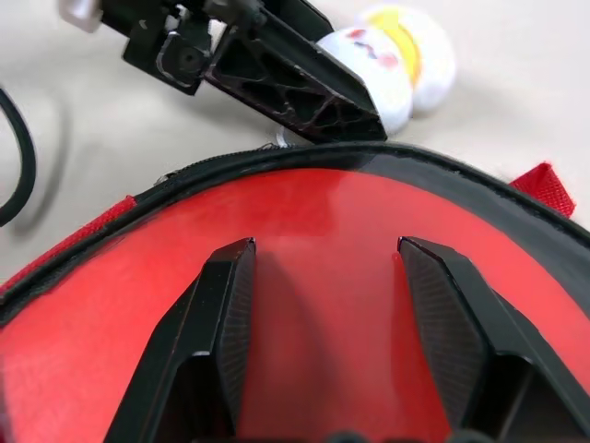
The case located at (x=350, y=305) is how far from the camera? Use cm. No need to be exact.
10
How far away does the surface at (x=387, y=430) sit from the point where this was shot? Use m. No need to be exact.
0.08
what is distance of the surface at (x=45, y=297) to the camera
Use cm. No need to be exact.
10
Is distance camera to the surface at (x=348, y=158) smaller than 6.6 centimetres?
No.
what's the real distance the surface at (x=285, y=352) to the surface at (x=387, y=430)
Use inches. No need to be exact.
1
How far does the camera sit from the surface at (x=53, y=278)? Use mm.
103
